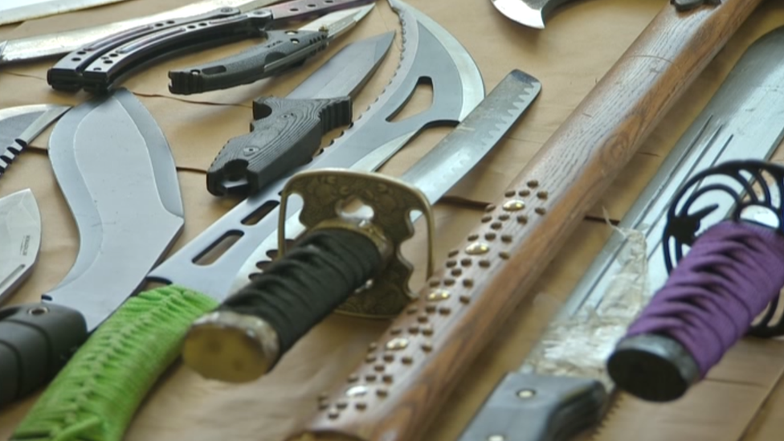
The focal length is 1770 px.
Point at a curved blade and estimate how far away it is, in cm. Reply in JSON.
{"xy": [113, 200], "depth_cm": 133.1}
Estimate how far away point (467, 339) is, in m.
1.119
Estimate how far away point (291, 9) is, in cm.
163.2
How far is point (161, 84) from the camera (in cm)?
153.1
